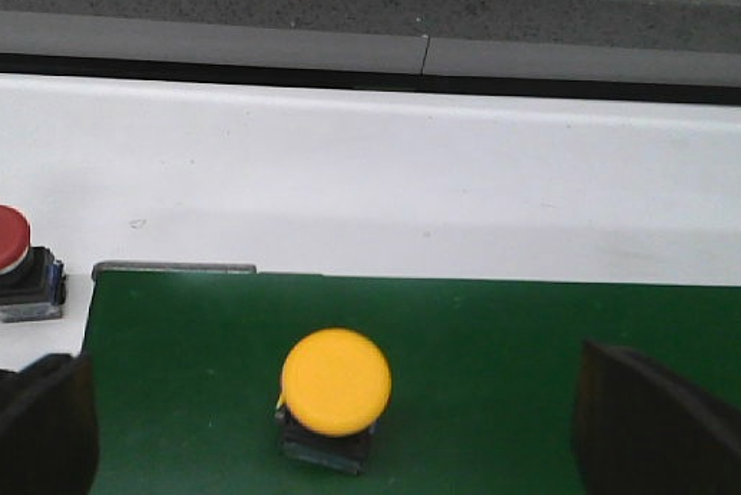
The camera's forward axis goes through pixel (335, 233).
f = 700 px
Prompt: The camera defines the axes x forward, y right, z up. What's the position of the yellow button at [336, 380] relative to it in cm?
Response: (26.4, 0.0, -5.5)

